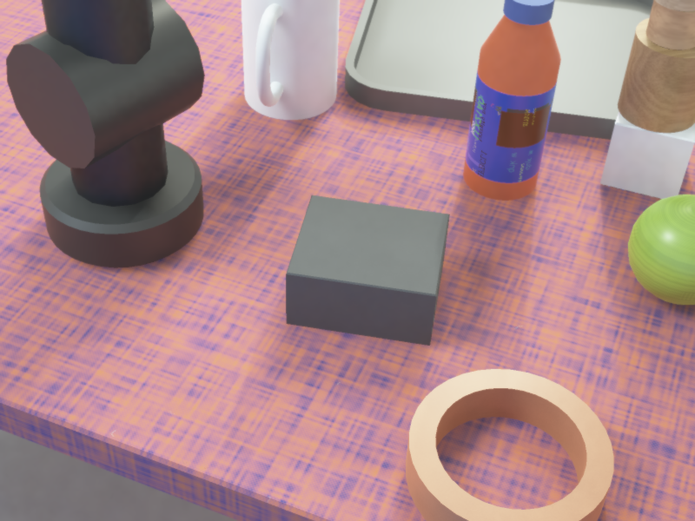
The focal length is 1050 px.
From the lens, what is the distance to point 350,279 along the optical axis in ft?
1.93

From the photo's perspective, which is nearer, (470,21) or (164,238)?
(164,238)

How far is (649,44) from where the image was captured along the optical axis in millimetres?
660

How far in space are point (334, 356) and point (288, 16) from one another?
25.1 cm

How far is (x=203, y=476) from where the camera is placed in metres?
0.54

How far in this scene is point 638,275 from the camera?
630mm

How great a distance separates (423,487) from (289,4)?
0.35m

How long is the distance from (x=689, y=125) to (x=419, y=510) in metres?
0.33

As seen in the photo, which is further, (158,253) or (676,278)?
(158,253)

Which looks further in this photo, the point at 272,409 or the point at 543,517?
the point at 272,409

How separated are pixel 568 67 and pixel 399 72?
0.14 metres

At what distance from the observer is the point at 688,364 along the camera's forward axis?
1.992 feet

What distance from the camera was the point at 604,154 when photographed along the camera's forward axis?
2.479 feet

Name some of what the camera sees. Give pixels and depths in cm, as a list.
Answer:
- cylinder (658, 86): 66.7 cm

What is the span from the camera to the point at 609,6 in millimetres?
912

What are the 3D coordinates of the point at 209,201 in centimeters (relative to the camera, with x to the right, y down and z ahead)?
(-9.2, -4.0, 70.1)

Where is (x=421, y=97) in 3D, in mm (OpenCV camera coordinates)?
(55, -120, 774)

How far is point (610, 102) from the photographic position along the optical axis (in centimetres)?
80.0
